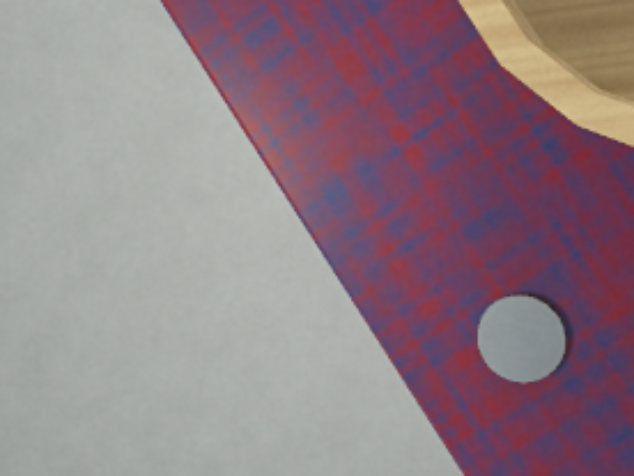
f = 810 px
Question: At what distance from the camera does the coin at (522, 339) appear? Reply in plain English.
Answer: 0.197 metres from the camera.

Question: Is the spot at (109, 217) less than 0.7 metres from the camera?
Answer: No

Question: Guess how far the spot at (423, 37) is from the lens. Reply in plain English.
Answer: Roughly 0.193 metres.

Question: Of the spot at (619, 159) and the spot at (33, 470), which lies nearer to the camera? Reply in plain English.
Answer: The spot at (619, 159) is in front.

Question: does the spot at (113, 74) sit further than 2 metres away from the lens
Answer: No

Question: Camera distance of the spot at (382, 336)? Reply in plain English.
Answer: Approximately 0.212 metres.

